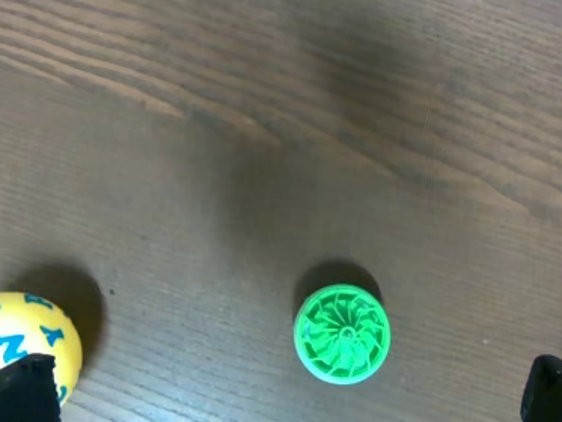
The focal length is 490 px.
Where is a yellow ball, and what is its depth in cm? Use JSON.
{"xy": [11, 326], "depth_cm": 21.9}
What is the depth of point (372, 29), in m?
0.32
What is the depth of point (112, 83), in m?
0.30
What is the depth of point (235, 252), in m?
0.29
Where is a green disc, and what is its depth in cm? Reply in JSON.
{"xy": [342, 329], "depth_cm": 25.7}
